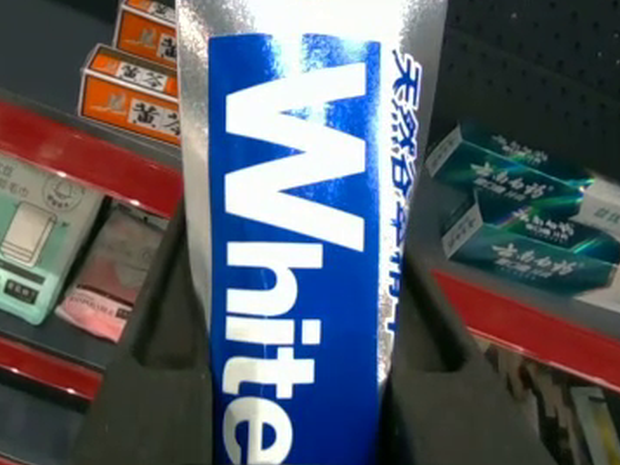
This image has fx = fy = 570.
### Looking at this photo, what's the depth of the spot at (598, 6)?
~0.615 m

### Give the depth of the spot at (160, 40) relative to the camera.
~0.451 m

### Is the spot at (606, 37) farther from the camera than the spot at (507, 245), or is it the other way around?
the spot at (606, 37)

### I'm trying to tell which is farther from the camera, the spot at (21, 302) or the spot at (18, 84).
the spot at (21, 302)

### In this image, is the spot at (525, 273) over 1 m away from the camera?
nope

